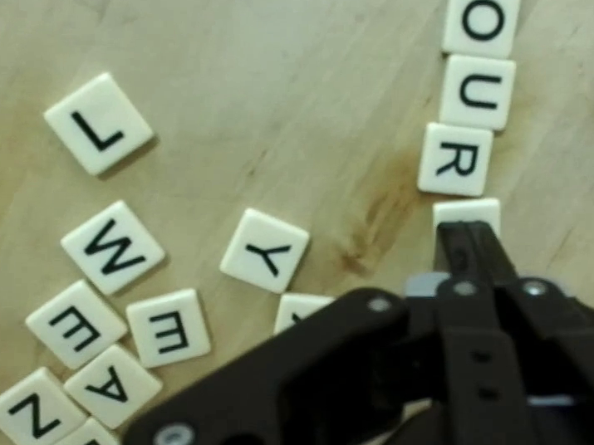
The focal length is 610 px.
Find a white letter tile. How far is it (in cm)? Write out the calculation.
Position in the image: (167, 323)
Endpoints: (133, 338), (203, 319)
Apparent size = √((203 - 133)² + (338 - 319)²) = 73 px
True size ≈ 1.9 cm
Depth = focal length · true size / apparent size = 610 · 1.9 / 73 = 15.9 cm
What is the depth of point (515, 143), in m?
0.17
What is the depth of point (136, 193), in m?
0.16
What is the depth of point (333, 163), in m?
0.16
